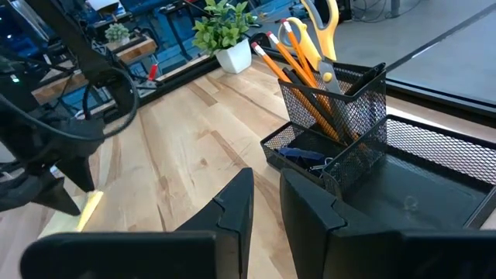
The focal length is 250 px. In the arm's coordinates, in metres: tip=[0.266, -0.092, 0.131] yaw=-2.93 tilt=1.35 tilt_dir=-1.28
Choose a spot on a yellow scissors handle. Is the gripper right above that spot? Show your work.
Yellow scissors handle: at (324, 31)
Where the gripper would land: below the picture
Offset right in the picture ≈ 0.077 m
Offset up in the picture ≈ 0.218 m
Picture right, in the arm's axes = (cos(yaw), sin(yaw)) = (cos(-2.93), sin(-2.93)) = (-0.978, -0.210)
Picture up, in the arm's axes = (-sin(yaw), cos(yaw)) = (0.210, -0.978)
Move = offset right * picture right + offset up * picture up = 0.077 * (-0.978, -0.210) + 0.218 * (0.210, -0.978) = (-0.030, -0.229) m
Target = tip + move = (0.266, -0.092) + (-0.030, -0.229) = (0.236, -0.321) m
Length of the move = sqrt((-0.030)^2 + (-0.229)^2) = 0.231 m
Lined up (within 0.02 m)? 0.231 >= 0.02, so no
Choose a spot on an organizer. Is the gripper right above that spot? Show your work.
Organizer: at (359, 108)
Where the gripper would land: below the picture
Offset right in the picture ≈ 0.079 m
Offset up in the picture ≈ 0.135 m
Picture right, in the arm's axes = (cos(yaw), sin(yaw)) = (cos(-2.93), sin(-2.93)) = (-0.978, -0.210)
Picture up, in the arm's axes = (-sin(yaw), cos(yaw)) = (0.210, -0.978)
Move = offset right * picture right + offset up * picture up = 0.079 * (-0.978, -0.210) + 0.135 * (0.210, -0.978) = (-0.049, -0.149) m
Target = tip + move = (0.266, -0.092) + (-0.049, -0.149) = (0.217, -0.241) m
Length of the move = sqrt((-0.049)^2 + (-0.149)^2) = 0.157 m
Lined up (within 0.02 m)? 0.157 >= 0.02, so no
